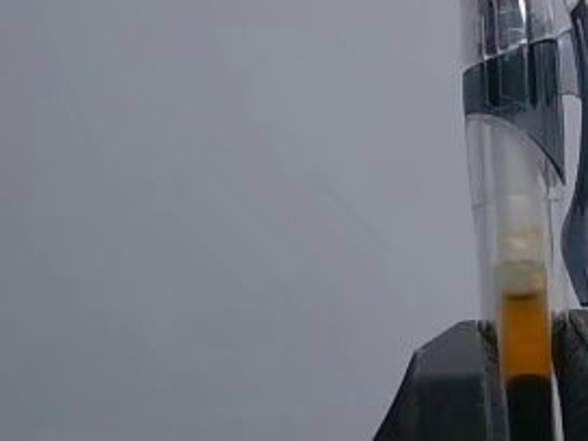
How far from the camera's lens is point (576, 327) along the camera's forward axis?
8.5 centimetres

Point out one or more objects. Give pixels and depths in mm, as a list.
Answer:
- pen (530, 161): 100 mm

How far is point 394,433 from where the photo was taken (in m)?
0.073

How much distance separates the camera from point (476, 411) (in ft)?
0.237

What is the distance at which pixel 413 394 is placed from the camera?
77 mm

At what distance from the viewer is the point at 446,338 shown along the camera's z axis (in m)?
0.087

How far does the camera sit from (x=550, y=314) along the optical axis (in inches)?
3.70

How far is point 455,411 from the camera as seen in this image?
0.240 ft

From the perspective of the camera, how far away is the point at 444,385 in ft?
0.251
